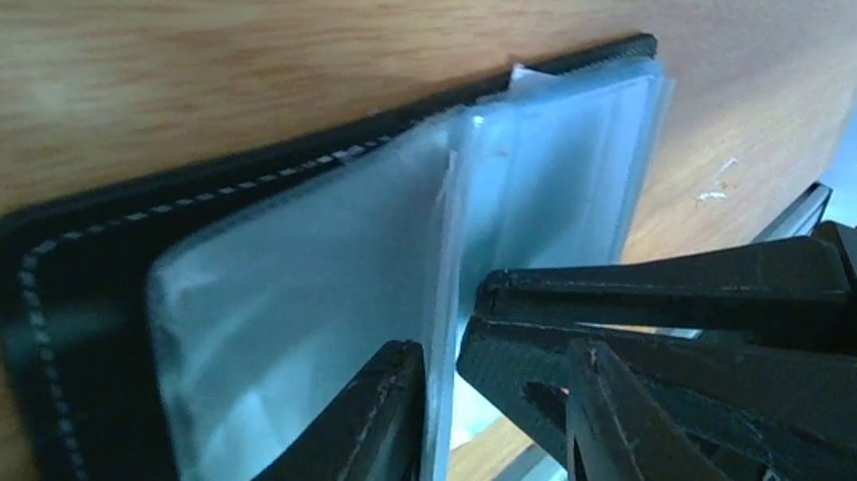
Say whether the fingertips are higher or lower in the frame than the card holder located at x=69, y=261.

lower

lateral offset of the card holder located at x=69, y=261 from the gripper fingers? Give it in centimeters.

5.1 centimetres to the left

